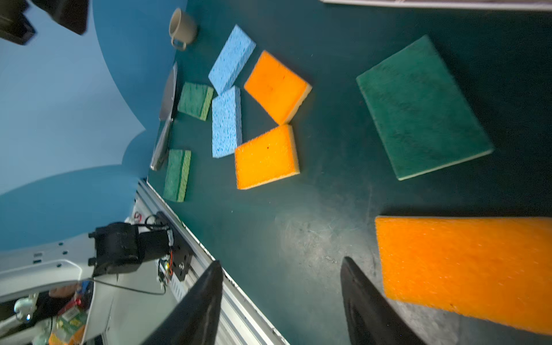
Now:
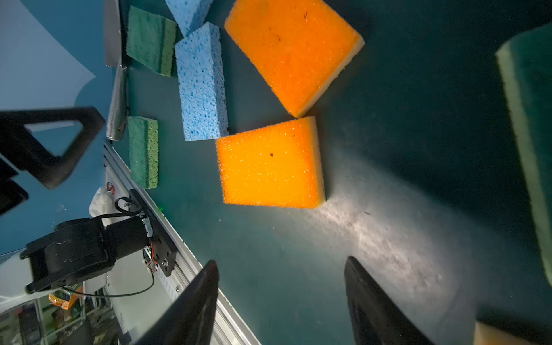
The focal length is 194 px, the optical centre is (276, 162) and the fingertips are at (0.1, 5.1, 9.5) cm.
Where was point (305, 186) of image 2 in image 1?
[287, 161]
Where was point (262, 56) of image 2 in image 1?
[263, 98]
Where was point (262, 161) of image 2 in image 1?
[262, 153]
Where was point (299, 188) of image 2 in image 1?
[284, 163]
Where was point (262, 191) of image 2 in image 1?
[262, 173]
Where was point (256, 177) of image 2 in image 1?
[258, 165]
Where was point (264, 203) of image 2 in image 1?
[264, 179]
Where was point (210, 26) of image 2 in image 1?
[235, 88]
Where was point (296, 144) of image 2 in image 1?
[281, 138]
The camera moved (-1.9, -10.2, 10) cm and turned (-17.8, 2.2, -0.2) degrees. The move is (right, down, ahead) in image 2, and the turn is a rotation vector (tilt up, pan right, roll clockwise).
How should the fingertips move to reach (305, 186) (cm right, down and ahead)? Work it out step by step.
Same point in image 1: (287, 161)
Lens distortion: small
Corrected for the turn = (287, 161) rotated by (17.8, -2.2, 0.2) degrees = (280, 99)
Shift in y = 99 - 186 = -87 px
Pixels from centre = 99 - 162 = -63 px
Depth = (focal length * move down - pixels from centre * move ahead) / shift = (194 * (-10.2) - (-63) * 10) / (-87) = (-1978.8 - (-630)) / (-87) = -1348.8 / (-87) = 15.5 cm
Right of the camera = (x - centre x) * depth / focal length = (305 - 276) * 15.5 / 194 = 2.3 cm
Down from the camera = (y - centre y) * depth / focal length = (186 - 162) * 15.5 / 194 = 1.9 cm
From the fingertips = (right, down, depth) - fingertips = (2.3, 1.9, 15.5) - (0.1, 5.1, 9.5) = (2.2, -3.2, 6.0) cm
Would closing now pinch that exact spot? no
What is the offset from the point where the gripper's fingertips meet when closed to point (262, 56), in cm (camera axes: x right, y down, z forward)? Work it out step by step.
Same point in image 1: (263, 98)
Lens distortion: small, but non-square pixels can throw off triangulation
Depth ≈ 16.6 cm
Right of the camera ≈ -1.2 cm
Down from the camera ≈ -8.5 cm
From the fingertips = (right, down, depth) - fingertips = (-1.2, -8.5, 16.6) - (0.1, 5.1, 9.5) = (-1.3, -13.6, 7.1) cm
Would closing now pinch that exact spot? no
